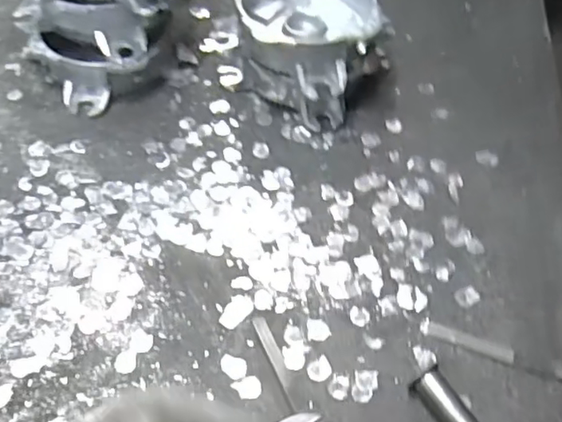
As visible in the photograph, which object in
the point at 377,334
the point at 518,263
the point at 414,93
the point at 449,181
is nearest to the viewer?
the point at 377,334

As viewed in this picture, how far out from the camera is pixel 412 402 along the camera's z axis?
16.16 inches

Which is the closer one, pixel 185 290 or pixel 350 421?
pixel 350 421

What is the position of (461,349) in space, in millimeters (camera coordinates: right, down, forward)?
(134, 102, 439)

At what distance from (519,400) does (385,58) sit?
37.3cm

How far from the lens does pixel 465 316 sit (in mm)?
456

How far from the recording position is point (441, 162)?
554 mm

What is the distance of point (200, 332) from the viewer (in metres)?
0.437

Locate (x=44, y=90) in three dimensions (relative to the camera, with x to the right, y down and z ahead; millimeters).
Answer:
(-232, -117, 596)

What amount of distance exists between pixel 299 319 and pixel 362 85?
0.890ft

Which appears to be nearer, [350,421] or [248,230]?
[350,421]

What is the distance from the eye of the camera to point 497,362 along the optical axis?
1.420 feet

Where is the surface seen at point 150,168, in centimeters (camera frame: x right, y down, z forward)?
(-11.6, -3.7, 53.6)

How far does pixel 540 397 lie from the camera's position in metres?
0.417

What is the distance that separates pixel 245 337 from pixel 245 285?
4.3 centimetres

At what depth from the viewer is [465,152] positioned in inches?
22.24

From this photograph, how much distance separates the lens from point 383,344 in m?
0.439

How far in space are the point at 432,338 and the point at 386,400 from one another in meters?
0.062

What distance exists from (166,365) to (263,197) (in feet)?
0.557

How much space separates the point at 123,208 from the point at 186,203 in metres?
0.054

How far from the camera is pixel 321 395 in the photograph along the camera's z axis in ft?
1.350

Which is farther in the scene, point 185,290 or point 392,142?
point 392,142

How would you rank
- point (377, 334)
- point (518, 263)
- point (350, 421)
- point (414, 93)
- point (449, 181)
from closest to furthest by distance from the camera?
point (350, 421) < point (377, 334) < point (518, 263) < point (449, 181) < point (414, 93)
